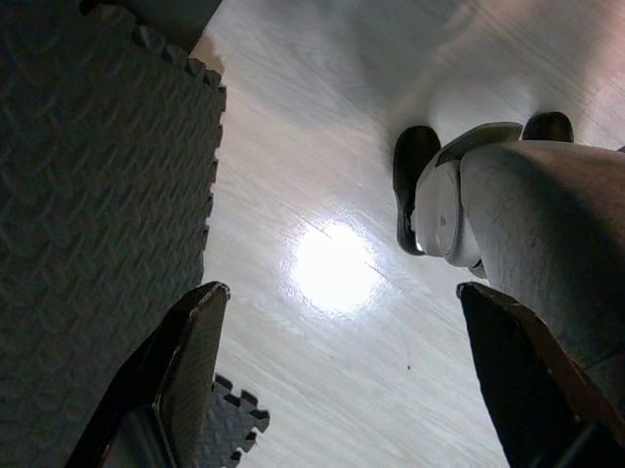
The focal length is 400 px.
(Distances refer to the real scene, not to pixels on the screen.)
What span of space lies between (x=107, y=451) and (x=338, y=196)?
57.1cm

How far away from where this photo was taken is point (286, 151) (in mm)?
605

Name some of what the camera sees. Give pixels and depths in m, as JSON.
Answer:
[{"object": "foam mat", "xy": [88, 195], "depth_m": 0.334}]

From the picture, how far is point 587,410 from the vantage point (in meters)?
0.065

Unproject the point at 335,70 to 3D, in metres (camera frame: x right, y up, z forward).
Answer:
(0.028, 0.231, 0.570)

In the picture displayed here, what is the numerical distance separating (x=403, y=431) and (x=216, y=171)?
575 millimetres

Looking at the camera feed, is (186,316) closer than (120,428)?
No

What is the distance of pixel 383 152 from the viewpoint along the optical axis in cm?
60.1

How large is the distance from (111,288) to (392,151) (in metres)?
0.417

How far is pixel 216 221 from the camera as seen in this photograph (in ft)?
2.092

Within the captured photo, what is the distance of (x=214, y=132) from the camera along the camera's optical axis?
1.858 feet

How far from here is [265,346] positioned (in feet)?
2.296

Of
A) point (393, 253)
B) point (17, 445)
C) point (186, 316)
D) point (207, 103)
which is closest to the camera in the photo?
point (186, 316)

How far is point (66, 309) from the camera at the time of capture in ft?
1.114

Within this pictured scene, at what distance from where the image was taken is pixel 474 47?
552mm

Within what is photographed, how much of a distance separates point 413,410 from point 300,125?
1.781 feet

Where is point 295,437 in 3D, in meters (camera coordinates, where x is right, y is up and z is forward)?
(-0.038, -0.386, 0.748)

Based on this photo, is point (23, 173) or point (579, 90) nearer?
point (23, 173)
